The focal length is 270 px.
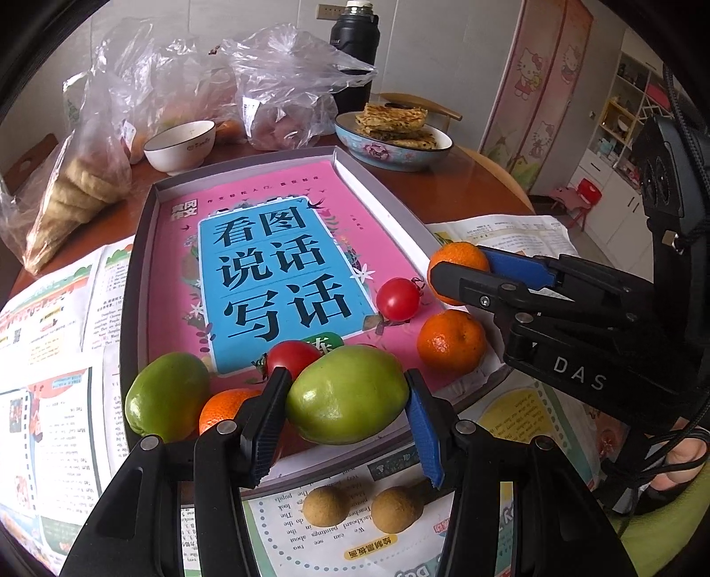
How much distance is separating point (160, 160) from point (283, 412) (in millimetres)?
369

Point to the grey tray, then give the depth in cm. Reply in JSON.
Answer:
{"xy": [151, 208], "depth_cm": 21.4}

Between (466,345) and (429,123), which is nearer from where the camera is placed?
(466,345)

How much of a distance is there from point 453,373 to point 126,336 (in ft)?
0.653

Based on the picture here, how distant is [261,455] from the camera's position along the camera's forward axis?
7.1cm

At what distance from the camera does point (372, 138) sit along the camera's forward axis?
30.2 cm

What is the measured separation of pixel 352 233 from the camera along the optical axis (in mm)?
237

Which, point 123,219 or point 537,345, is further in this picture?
point 123,219

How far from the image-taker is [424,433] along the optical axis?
83 mm

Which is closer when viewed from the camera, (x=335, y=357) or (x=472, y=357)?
(x=335, y=357)

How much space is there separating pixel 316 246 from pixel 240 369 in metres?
0.118

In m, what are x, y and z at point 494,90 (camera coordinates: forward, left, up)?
(1.024, -0.816, 1.198)

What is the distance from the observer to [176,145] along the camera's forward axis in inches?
10.05

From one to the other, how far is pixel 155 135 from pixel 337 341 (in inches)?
17.30

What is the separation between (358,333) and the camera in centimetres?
17.8

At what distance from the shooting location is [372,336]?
7.00 inches

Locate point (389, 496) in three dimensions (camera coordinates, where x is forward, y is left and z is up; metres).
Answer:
(0.110, -0.020, -0.095)

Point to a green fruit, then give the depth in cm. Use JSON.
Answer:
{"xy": [346, 395], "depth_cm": 9.4}

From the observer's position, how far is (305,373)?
10.3cm
